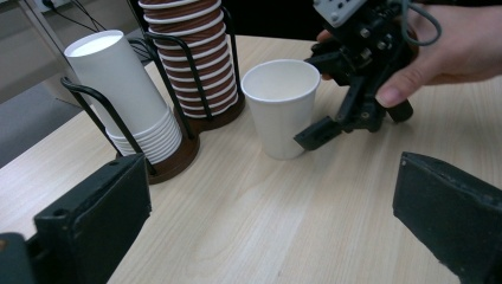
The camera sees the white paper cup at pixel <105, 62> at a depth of 9 in.
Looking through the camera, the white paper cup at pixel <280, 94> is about 11 in away.
